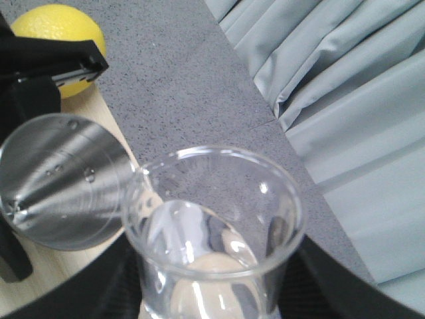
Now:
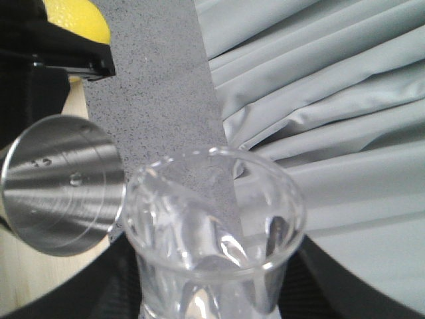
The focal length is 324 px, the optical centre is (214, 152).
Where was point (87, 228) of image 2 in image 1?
[109, 219]
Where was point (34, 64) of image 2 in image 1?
[19, 80]
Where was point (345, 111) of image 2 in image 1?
[379, 18]
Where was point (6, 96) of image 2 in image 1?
[4, 120]
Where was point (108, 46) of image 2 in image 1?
[93, 41]
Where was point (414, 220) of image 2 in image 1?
out of view
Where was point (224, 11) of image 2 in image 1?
out of view
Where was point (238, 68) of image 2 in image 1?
[250, 18]
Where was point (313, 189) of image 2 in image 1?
[369, 114]
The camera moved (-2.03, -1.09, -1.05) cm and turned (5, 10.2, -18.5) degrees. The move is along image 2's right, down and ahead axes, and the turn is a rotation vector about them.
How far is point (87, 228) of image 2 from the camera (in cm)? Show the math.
Match in image 1: (109, 219)
Lens distortion: small
With the camera's turn undone = (109, 219) rotated by (-5, -10.2, 18.5) degrees = (16, 205)
Shift in x = 16 - 87 = -71 px
Pixels from centre = 16 - 214 = -198 px
Depth = (focal length × move right - pixels from centre × move ahead) / shift = (324 × (-2.03) - (-198) × (-1.05)) / (-71) = (-657.72 - 207.9) / (-71) = -865.62 / (-71) = 12.2 cm
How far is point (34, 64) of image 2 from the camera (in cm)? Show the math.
Match in image 1: (19, 80)
Lens distortion: small
With the camera's turn undone = (19, 80) rotated by (-5, -10.2, 18.5) degrees = (-29, 28)
Shift in x = -29 - 34 = -63 px
Pixels from centre = -29 - 214 = -243 px
Depth = (focal length × move right - pixels from centre × move ahead) / shift = (324 × (-2.03) - (-243) × (-1.05)) / (-63) = (-657.72 - 255.15) / (-63) = -912.87 / (-63) = 14.5 cm
